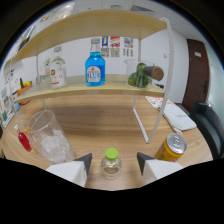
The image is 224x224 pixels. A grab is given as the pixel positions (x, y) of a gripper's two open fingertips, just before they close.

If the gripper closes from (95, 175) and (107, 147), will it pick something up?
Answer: Yes

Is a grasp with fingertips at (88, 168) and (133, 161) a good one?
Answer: Yes

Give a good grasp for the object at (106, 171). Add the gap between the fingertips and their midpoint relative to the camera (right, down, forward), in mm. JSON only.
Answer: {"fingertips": [[110, 146], [113, 182]], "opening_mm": 69, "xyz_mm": [-1, 80, 122]}

